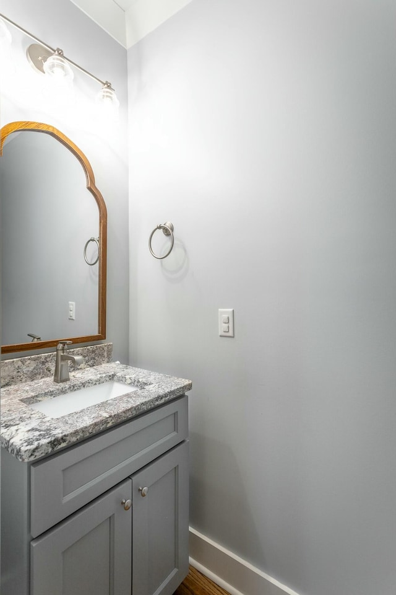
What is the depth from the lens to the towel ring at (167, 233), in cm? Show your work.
Edge pixels: (161, 223), (161, 260)
Real span across the view: about 17.7 cm
Span in pixels = 260 - 223 = 37 px
Focal length: about 310 px
Distance = focal length * real span / span in pixels = 310 * 17.7 / 37 = 148.3 cm
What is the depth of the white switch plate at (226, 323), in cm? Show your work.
Edge pixels: (225, 309), (226, 337)
Real span across the view: about 12.1 cm
Span in pixels = sqrt((226 - 225)^2 + (337 - 309)^2) = 28 px
Distance = focal length * real span / span in pixels = 310 * 12.1 / 28 = 134.0 cm
